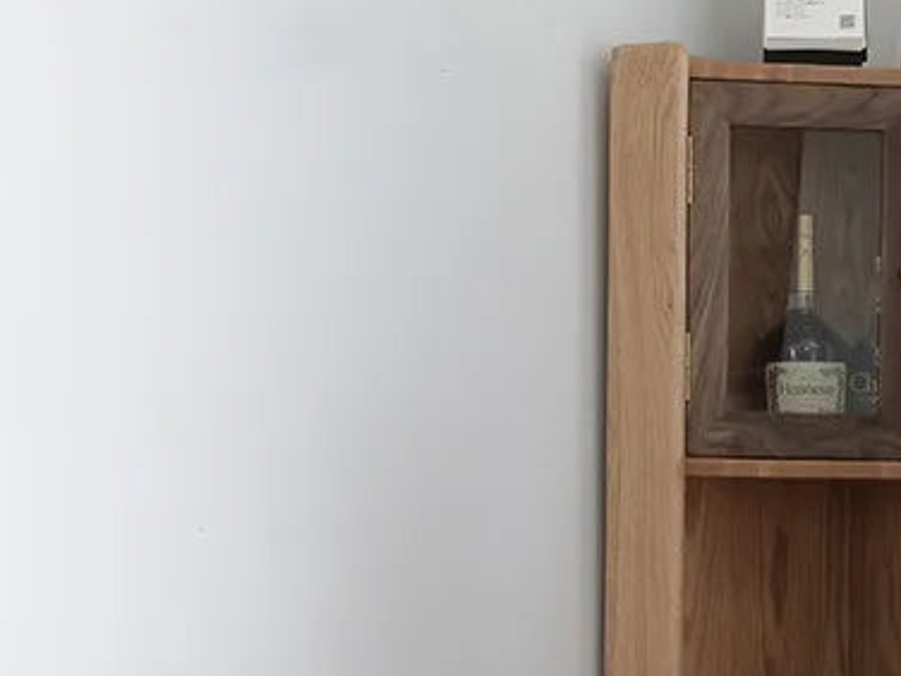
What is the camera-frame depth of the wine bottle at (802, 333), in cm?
632.0
